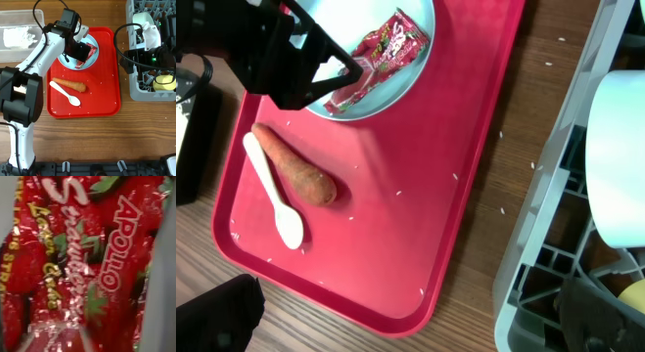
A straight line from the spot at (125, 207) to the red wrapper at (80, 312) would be 3.9 centimeters long.
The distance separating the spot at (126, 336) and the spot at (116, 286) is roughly 1.8 centimeters.
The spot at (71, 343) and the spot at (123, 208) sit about 4.9 centimeters from each other.
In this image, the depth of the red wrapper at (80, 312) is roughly 12.4 centimeters.
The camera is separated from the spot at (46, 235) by 12.2 centimeters.
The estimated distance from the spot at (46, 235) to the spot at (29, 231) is 0.6 centimeters.
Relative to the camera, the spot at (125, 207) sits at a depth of 12.7 centimeters.
